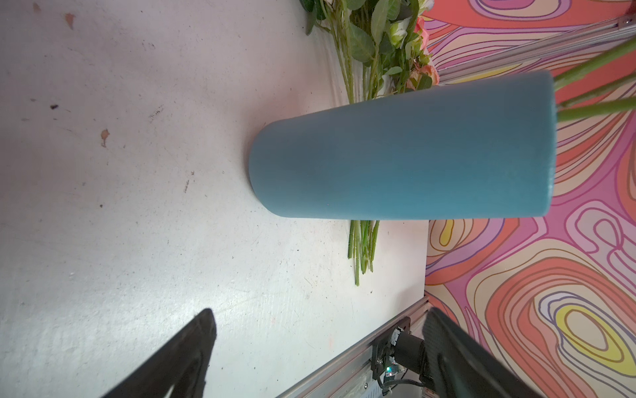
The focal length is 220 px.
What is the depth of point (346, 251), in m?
0.360
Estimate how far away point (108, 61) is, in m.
0.145
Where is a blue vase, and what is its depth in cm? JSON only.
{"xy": [442, 152], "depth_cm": 11.6}
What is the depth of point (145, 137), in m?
0.160
